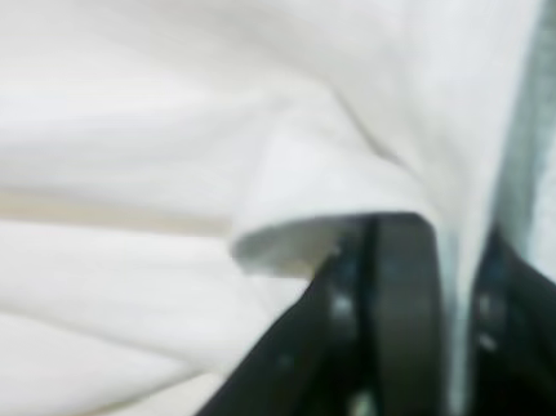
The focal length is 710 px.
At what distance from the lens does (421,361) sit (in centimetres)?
9.0

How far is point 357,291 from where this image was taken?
0.097 meters

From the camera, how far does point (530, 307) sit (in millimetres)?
86

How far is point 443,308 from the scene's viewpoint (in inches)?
3.66
